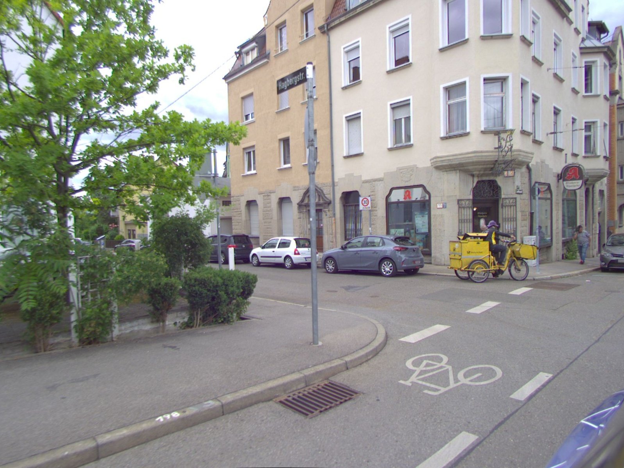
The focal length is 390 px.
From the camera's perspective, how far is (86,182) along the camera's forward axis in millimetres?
6189

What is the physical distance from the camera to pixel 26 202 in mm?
4170

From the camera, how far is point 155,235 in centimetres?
773

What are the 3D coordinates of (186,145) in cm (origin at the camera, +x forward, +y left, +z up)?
(544, 180, 123)

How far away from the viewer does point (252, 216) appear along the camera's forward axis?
25457 mm

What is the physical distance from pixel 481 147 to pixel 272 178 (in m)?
12.1

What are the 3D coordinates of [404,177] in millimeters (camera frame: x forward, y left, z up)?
(16990, -3960, 2345)

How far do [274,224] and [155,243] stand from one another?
15190 mm

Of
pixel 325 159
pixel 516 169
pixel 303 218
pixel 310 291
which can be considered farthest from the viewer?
pixel 303 218

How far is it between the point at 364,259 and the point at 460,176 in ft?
16.6

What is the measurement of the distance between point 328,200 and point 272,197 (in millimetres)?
4706

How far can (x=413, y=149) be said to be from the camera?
54.6 feet

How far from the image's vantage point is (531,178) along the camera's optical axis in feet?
53.7

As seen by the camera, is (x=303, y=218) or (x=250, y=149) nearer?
(x=303, y=218)

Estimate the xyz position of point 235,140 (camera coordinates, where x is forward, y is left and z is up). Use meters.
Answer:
(6.91, 1.39, 1.63)

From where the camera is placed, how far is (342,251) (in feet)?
48.6

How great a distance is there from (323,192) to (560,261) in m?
11.3

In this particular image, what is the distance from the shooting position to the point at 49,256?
15.1 ft

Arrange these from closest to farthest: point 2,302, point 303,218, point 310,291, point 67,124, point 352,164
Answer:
1. point 2,302
2. point 67,124
3. point 310,291
4. point 352,164
5. point 303,218

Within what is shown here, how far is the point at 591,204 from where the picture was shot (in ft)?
81.0

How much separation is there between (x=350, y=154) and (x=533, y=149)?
7.47 metres

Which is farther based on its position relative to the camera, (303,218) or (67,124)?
(303,218)

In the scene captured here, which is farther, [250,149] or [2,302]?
[250,149]
